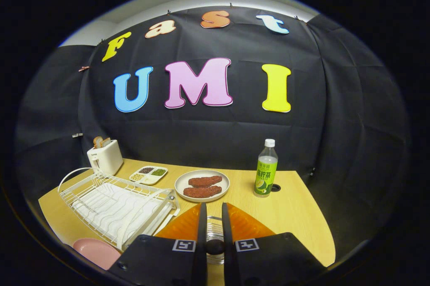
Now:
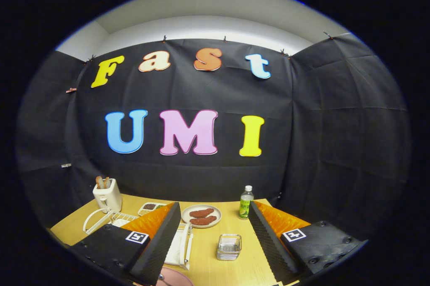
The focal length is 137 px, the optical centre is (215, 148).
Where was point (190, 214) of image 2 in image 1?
[189, 181]
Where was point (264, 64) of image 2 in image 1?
[278, 23]
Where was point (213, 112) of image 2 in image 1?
[225, 59]
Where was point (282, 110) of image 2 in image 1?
[311, 64]
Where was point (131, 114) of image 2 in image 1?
[137, 73]
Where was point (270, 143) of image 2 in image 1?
[300, 99]
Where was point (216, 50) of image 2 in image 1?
[222, 12]
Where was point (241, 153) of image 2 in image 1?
[264, 106]
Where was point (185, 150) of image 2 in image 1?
[193, 102]
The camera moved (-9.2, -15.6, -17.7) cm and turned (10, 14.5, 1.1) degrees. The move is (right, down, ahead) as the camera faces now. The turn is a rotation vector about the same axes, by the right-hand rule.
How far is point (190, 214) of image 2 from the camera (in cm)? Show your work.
Same point in image 1: (189, 181)
Lens distortion: too large to triangulate
Estimated depth ≈ 61.4 cm
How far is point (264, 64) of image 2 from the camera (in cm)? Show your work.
Same point in image 1: (278, 23)
Lens distortion: too large to triangulate
Estimated depth ≈ 82.6 cm
